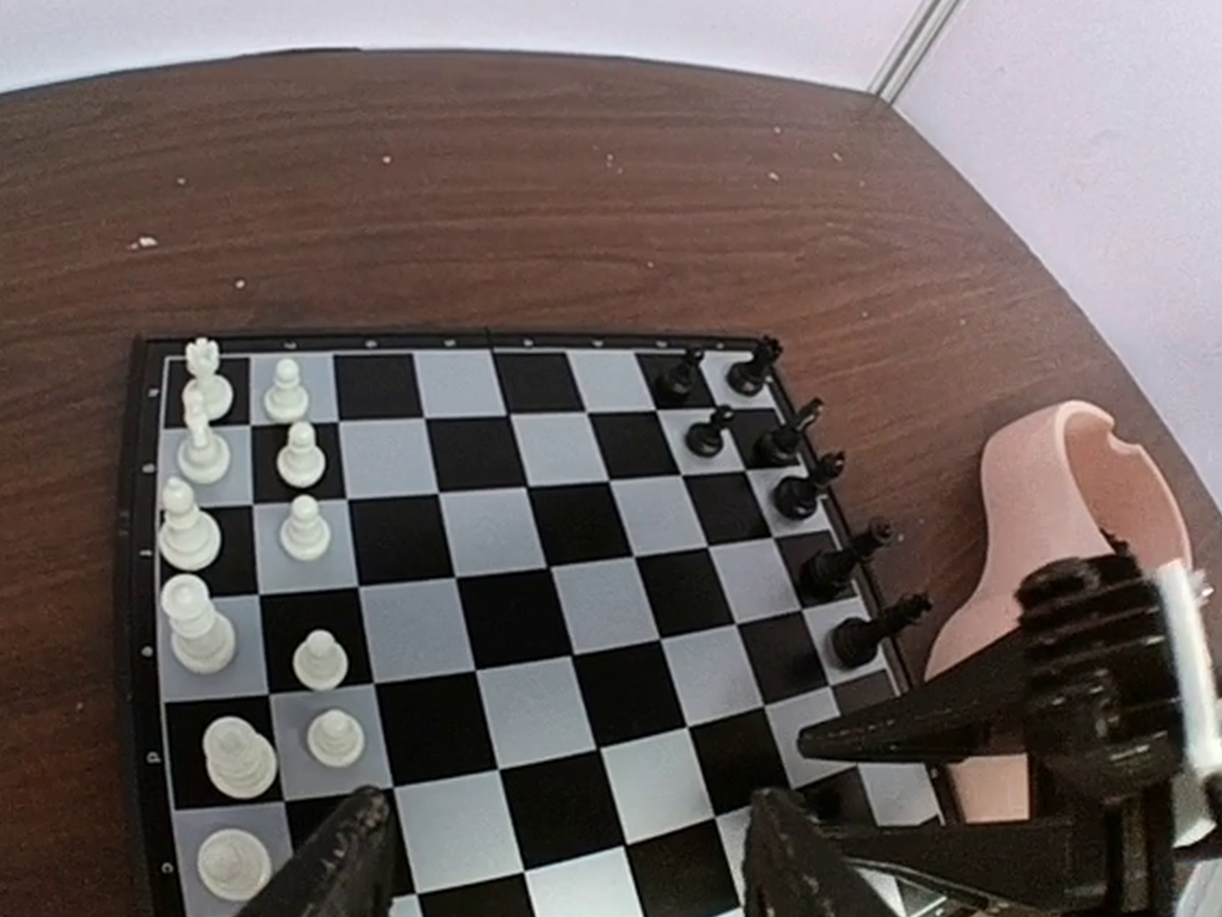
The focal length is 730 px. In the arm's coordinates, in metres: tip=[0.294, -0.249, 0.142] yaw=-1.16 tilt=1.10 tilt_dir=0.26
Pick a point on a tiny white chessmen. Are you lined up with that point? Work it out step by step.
Tiny white chessmen: at (204, 634)
Going straight down, the gripper lands at: (451, 873)
Error right in the picture ≈ -0.075 m
Error up in the picture ≈ 0.051 m
Picture right, in the arm's axes = (cos(yaw), sin(yaw)) = (cos(-1.16), sin(-1.16)) = (0.399, -0.917)
Picture up, in the arm's axes = (-sin(yaw), cos(yaw)) = (0.917, 0.399)
Move = error right × picture right + error up × picture up = -0.075 × (0.399, -0.917) + 0.051 × (0.917, 0.399) = (0.017, 0.089) m
New position = tip + move = (0.294, -0.249) + (0.017, 0.089) = (0.311, -0.160) m
Length of the move = √(0.017² + 0.089²) = 0.091 m
Lined up (within 0.02 m)? 0.091 ≥ 0.02, so no
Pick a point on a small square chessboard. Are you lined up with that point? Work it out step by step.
Small square chessboard: at (570, 621)
Going straight down, the gripper lands at: (451, 873)
Error right in the picture ≈ 0.034 m
Error up in the picture ≈ 0.083 m
Picture right, in the arm's axes = (cos(yaw), sin(yaw)) = (cos(-1.16), sin(-1.16)) = (0.399, -0.917)
Picture up, in the arm's axes = (-sin(yaw), cos(yaw)) = (0.917, 0.399)
Move = error right × picture right + error up × picture up = 0.034 × (0.399, -0.917) + 0.083 × (0.917, 0.399) = (0.090, 0.002) m
New position = tip + move = (0.294, -0.249) + (0.090, 0.002) = (0.384, -0.247) m
Length of the move = √(0.090² + 0.002²) = 0.090 m
Lined up (within 0.02 m)? 0.090 ≥ 0.02, so no
